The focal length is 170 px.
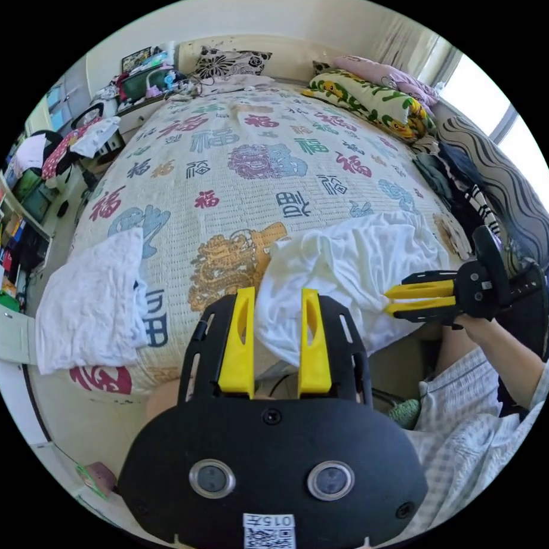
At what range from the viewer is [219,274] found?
0.24 metres

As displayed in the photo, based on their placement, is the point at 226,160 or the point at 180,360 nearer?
the point at 180,360

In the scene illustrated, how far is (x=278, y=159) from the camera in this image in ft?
1.19

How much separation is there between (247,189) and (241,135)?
26.4 centimetres

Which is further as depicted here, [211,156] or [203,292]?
[211,156]

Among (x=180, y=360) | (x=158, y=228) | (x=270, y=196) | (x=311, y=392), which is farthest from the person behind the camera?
(x=270, y=196)

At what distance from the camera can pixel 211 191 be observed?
0.985 ft

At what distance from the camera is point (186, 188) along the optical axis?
298 millimetres

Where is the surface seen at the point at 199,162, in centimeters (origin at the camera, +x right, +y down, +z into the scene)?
(-18.0, -27.3, 33.3)

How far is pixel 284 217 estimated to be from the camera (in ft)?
0.97

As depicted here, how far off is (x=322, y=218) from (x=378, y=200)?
193 millimetres

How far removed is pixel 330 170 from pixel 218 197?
0.933 ft

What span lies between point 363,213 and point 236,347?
0.37 m

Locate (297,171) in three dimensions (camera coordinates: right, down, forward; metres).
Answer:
(0.053, -0.241, 0.351)

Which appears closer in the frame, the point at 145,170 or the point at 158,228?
the point at 158,228

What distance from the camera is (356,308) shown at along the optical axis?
245mm

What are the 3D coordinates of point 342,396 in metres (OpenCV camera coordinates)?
(0.027, 0.047, 0.052)

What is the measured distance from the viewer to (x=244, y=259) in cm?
25.6

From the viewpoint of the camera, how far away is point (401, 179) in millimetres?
438

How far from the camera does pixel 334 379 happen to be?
0.06 metres

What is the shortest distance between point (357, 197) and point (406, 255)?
17.1 cm

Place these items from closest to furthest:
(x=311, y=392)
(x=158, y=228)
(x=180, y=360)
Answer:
1. (x=311, y=392)
2. (x=180, y=360)
3. (x=158, y=228)

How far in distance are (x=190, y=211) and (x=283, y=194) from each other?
0.597ft
